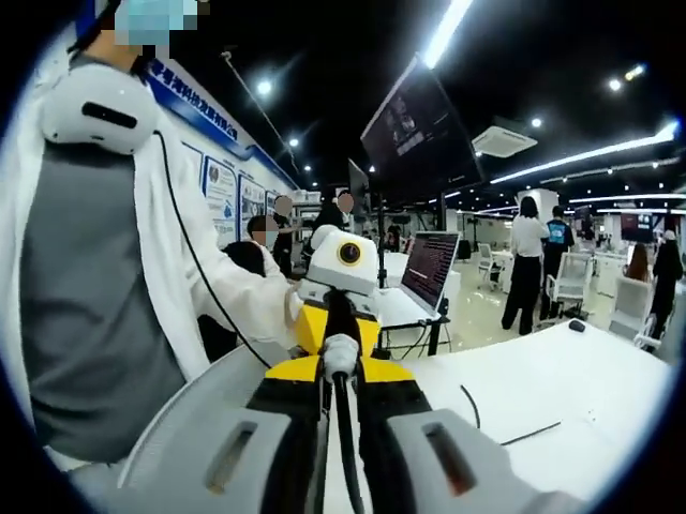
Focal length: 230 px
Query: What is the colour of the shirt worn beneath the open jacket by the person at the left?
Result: Grey
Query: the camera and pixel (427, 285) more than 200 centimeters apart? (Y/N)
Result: N.
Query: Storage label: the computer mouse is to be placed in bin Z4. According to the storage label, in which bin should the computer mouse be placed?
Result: The computer mouse should be placed in bin Z4.
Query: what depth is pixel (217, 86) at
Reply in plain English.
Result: The camera is 158.7 centimeters from pixel (217, 86).
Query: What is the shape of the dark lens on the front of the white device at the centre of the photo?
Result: Round
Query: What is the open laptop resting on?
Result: A table
